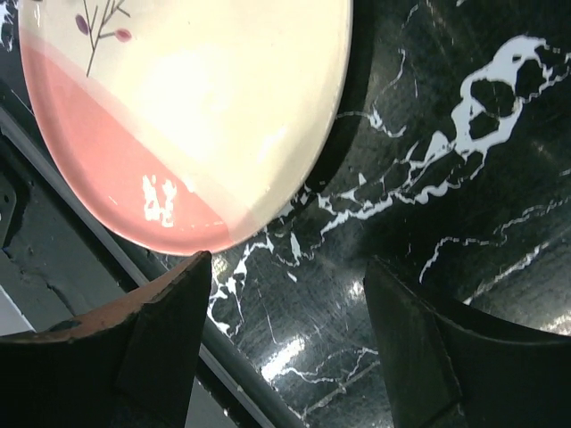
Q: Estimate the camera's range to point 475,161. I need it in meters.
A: approximately 0.134 meters
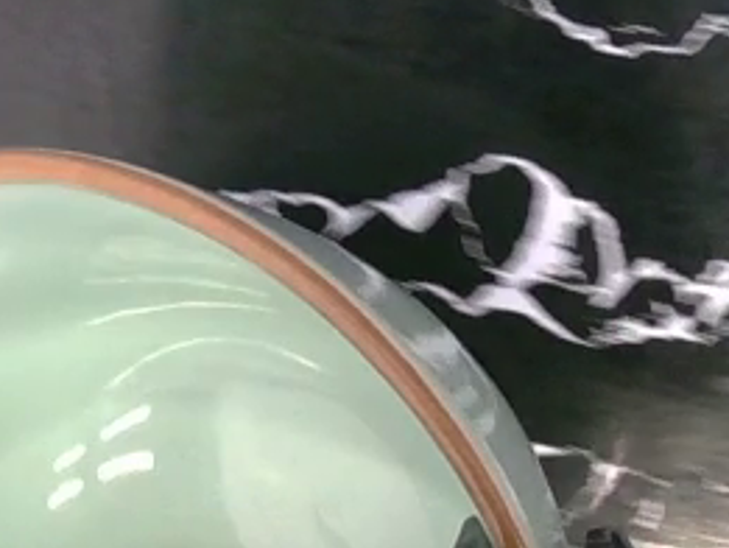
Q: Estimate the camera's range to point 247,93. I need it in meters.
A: approximately 0.184 meters
